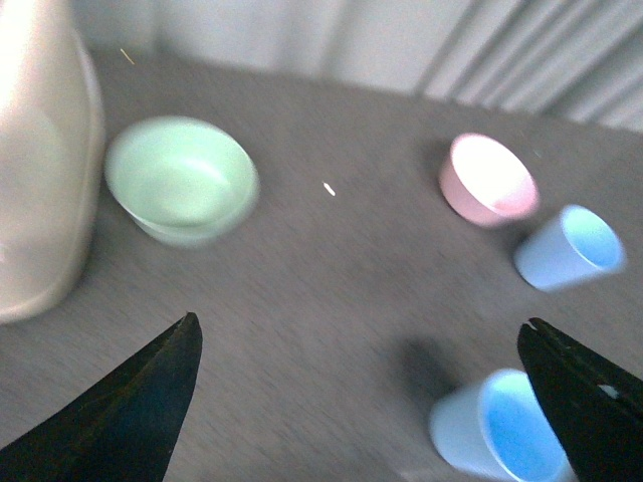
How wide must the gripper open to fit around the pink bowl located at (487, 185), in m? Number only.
0.117

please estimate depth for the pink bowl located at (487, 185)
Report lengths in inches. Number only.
21.0

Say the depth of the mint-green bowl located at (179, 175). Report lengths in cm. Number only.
38.5

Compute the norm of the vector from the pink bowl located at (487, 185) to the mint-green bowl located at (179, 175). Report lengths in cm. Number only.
38.8

